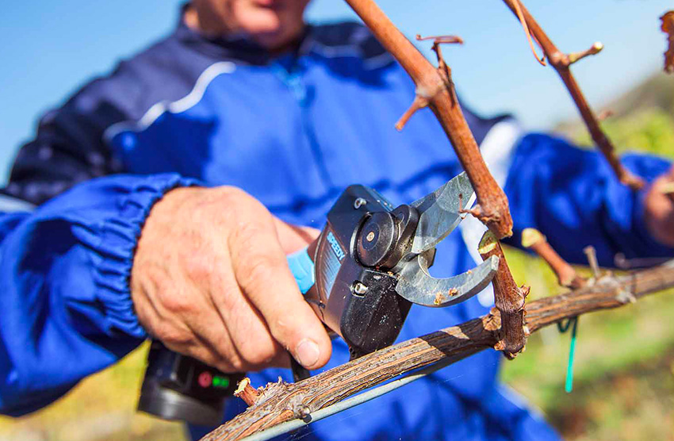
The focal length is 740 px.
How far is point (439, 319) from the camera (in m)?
0.618
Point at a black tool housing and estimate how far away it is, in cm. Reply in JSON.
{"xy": [362, 270], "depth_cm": 36.3}
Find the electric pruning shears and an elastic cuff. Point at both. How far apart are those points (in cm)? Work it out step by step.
Electric pruning shears: pixel (344, 290), depth ~ 36.7 cm
Elastic cuff: pixel (126, 248), depth ~ 44.4 cm
Gap in the image plane ~ 13.2 cm
Depth gap = 44.4 - 36.7 = 7.7 cm
Straight-line distance = sqrt(gap in the image plane**2 + depth gap**2) = sqrt(13.2**2 + 7.7**2) = 15.3 cm
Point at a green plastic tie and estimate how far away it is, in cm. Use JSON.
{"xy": [570, 350], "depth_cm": 47.7}
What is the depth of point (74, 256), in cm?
49.7
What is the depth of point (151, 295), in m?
0.430
